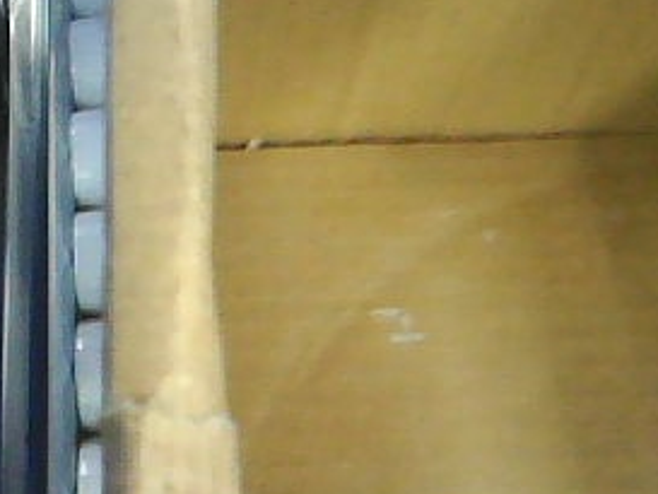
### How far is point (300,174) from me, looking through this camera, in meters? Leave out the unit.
0.347

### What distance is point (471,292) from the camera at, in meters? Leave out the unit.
0.334

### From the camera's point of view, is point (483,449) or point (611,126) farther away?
point (611,126)

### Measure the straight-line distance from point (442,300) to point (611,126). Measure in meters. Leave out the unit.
0.077

